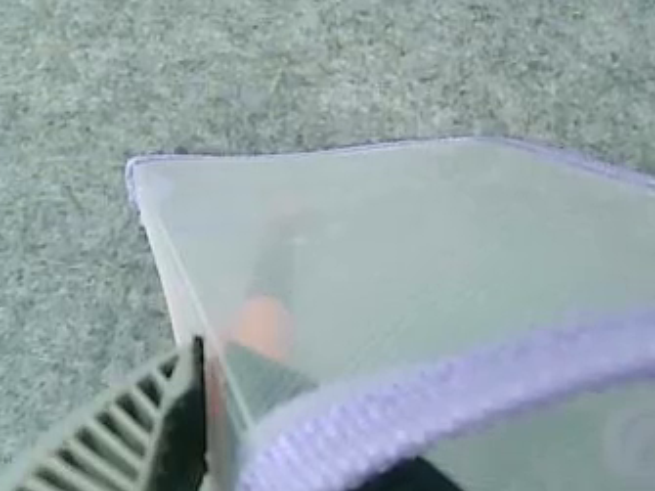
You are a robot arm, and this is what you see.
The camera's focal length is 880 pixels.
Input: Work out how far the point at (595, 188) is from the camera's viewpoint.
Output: 28.7 centimetres
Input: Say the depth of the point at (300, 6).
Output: 31.7 centimetres
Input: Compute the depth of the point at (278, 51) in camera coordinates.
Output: 31.1 centimetres
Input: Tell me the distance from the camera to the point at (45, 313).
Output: 27.5 centimetres
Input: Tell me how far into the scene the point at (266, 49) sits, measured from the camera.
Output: 31.0 centimetres
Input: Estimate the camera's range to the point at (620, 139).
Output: 31.0 centimetres
